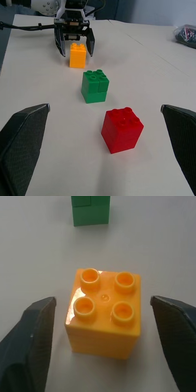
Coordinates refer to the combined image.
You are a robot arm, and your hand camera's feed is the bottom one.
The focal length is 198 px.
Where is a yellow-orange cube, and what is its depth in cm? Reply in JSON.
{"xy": [105, 312], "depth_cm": 8.7}
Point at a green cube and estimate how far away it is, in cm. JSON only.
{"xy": [87, 196], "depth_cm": 15.0}
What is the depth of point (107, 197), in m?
0.151
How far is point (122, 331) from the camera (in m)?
0.082
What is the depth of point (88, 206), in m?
0.157
